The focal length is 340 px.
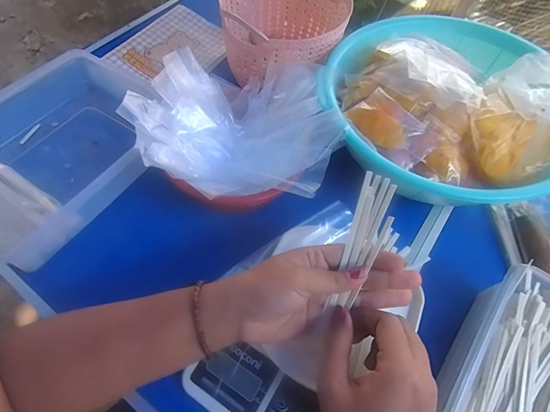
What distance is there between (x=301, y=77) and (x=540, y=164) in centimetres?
27.2

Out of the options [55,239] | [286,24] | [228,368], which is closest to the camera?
[228,368]

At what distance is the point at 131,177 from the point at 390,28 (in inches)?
16.46

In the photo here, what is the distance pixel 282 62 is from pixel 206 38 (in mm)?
224

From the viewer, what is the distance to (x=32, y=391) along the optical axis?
251 mm

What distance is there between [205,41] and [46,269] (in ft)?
1.456

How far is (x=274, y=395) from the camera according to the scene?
308 mm

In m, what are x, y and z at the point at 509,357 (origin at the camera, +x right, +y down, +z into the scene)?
(0.203, 0.132, 0.305)

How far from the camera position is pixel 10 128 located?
0.430m

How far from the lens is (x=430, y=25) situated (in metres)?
0.502

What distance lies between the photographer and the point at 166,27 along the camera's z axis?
0.564m

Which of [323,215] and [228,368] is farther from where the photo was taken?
[323,215]

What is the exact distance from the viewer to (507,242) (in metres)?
0.430

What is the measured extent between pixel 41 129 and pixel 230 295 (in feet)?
1.303

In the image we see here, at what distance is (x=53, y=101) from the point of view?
1.512 ft

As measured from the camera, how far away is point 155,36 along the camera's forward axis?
55.1 cm

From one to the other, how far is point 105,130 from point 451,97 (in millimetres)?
452

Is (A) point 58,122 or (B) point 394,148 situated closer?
(B) point 394,148

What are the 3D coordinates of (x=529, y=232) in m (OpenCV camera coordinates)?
(0.302, 0.031, 0.420)

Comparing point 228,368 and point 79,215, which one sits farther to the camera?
point 79,215

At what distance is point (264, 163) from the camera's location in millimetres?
390

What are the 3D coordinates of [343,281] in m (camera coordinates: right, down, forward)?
(0.054, 0.061, 0.274)

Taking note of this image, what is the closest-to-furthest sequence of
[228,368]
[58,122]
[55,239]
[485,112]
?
[228,368] < [55,239] < [485,112] < [58,122]
